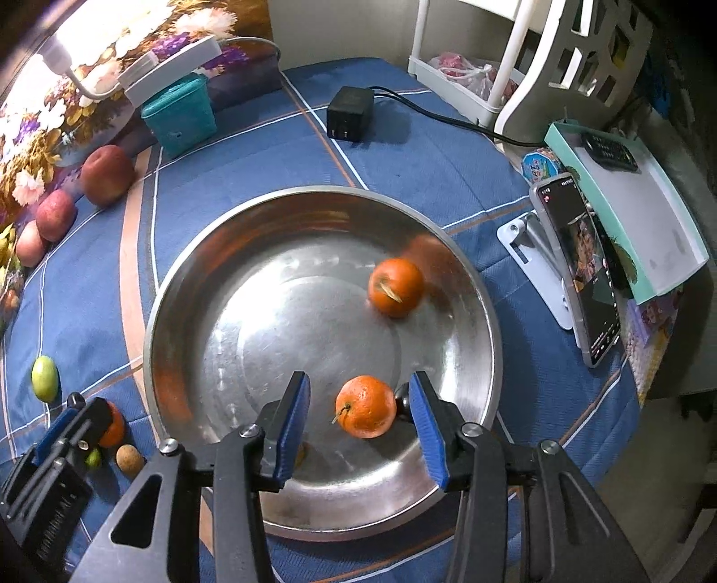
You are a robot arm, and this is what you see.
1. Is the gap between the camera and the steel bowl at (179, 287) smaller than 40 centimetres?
yes
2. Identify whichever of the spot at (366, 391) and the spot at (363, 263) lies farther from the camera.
the spot at (363, 263)
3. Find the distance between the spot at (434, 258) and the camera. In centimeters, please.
18.5 centimetres
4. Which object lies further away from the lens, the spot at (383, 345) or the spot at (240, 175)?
the spot at (240, 175)
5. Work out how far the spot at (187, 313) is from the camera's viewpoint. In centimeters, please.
17.2 centimetres
